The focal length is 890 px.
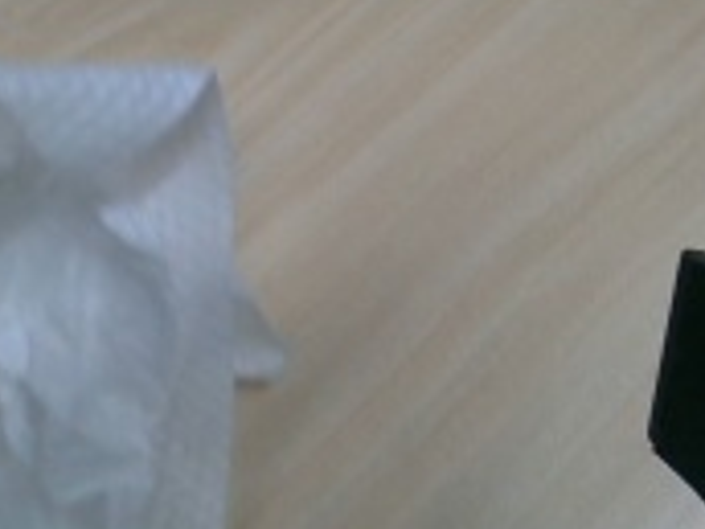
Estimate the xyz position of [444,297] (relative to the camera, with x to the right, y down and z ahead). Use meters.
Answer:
(0.020, 0.007, 0.204)

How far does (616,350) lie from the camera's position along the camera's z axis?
0.20m

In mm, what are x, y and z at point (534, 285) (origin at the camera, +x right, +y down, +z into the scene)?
(40, 4, 207)

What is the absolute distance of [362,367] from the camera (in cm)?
19.5

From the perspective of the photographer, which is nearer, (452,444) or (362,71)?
(452,444)

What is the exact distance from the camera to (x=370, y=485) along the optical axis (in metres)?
0.18

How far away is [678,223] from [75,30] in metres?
0.16

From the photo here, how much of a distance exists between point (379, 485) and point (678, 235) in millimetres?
92

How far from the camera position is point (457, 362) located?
0.20 meters

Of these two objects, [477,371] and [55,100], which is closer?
[55,100]

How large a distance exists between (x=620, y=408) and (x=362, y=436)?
54 millimetres

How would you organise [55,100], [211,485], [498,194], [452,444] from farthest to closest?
[498,194]
[452,444]
[211,485]
[55,100]

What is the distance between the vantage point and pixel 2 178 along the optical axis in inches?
6.09

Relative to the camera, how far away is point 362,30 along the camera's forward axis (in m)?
0.24

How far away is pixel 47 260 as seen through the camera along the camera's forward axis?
0.529 ft

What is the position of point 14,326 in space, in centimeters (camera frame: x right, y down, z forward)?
(-6.3, 1.1, 15.9)

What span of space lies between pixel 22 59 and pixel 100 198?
98 millimetres

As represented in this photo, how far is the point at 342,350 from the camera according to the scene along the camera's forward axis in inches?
7.74

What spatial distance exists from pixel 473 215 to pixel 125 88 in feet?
0.32

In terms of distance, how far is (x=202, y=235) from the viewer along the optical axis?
0.16m

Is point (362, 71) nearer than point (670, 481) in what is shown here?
No

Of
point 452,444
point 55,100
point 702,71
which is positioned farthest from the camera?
point 702,71

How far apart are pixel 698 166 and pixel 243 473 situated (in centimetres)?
13.1
